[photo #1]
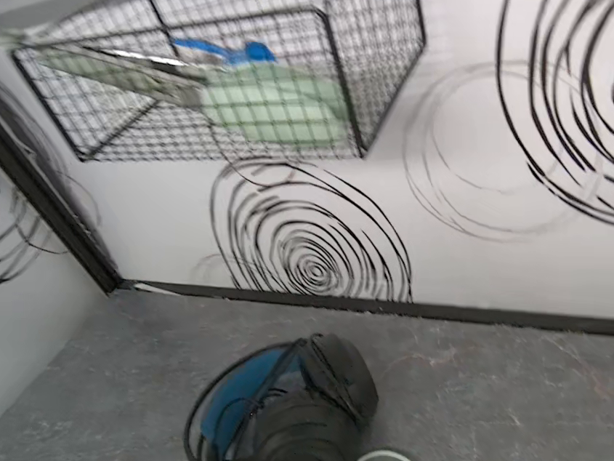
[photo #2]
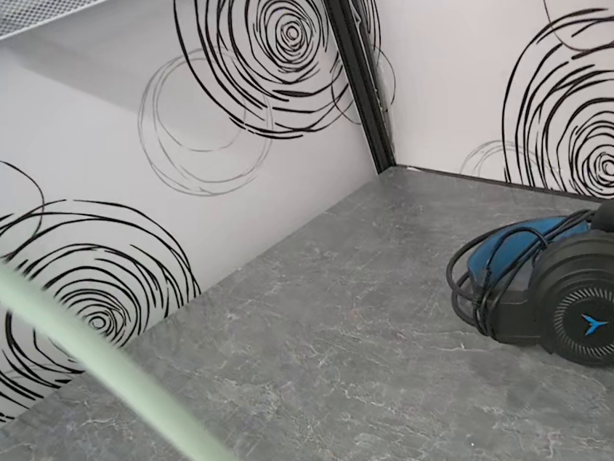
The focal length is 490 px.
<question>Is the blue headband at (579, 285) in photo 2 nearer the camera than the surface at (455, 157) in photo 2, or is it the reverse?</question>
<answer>The blue headband at (579, 285) in photo 2.</answer>
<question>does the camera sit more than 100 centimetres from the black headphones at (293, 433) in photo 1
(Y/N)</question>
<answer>N.</answer>
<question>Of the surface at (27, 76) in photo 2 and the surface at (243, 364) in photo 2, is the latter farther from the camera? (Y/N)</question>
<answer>N.</answer>
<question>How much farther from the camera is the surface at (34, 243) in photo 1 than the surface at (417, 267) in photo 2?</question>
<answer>29.0 centimetres.</answer>
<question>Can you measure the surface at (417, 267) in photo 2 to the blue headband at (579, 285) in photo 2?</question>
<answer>Approximately 26.4 centimetres.</answer>
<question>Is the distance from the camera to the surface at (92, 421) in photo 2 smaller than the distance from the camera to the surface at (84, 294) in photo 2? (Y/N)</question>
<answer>Y.</answer>
